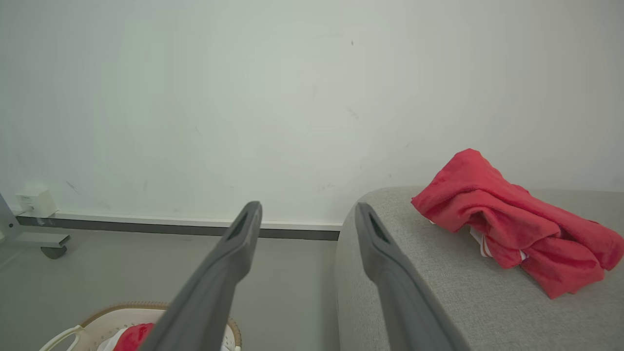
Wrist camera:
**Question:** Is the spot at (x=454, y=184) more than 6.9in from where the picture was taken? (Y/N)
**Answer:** Y

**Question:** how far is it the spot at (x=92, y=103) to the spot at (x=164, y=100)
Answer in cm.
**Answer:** ~21.0cm

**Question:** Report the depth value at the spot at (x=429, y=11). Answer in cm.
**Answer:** ~51.0cm

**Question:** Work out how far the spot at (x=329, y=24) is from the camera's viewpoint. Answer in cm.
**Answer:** ~53.2cm

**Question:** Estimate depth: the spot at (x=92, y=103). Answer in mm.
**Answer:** ~633mm

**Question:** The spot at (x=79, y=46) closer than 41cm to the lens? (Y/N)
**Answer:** N

